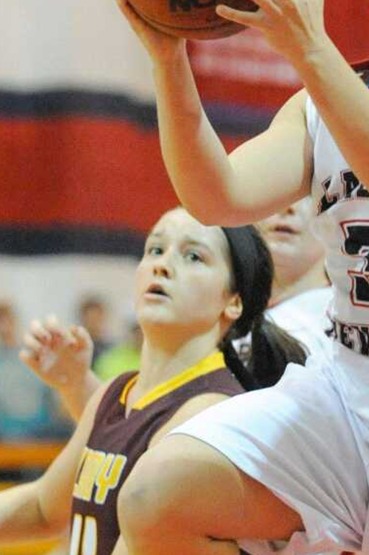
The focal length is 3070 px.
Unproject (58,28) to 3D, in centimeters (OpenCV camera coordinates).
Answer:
(-104, -203, 2516)

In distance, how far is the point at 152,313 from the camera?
6.30 m

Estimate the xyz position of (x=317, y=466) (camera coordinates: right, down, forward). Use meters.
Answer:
(0.24, 0.33, 5.45)

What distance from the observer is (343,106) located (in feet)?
15.9

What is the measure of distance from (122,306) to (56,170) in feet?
4.15

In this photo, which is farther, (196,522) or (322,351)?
(322,351)

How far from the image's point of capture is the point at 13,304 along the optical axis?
25.2 meters

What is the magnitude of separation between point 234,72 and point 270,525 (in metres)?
20.0

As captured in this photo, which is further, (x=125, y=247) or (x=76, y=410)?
(x=125, y=247)

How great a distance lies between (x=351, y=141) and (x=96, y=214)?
20.3 metres

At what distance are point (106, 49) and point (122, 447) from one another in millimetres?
19293

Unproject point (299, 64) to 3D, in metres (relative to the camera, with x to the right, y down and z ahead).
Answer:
(0.18, -0.34, 4.88)

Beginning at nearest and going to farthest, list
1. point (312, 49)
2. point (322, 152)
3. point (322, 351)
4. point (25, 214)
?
point (312, 49)
point (322, 152)
point (322, 351)
point (25, 214)

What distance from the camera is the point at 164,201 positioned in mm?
25764

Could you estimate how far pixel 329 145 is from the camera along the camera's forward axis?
226 inches

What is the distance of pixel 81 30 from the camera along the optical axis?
987 inches

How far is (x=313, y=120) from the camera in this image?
19.4ft

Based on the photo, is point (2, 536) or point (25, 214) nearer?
point (2, 536)

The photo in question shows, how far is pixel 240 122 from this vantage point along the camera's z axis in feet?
83.7

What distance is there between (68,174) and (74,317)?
3.84 feet

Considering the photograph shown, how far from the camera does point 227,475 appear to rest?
17.1ft

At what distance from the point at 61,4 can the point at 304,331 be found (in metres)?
17.9

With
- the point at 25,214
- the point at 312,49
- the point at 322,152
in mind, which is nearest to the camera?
the point at 312,49
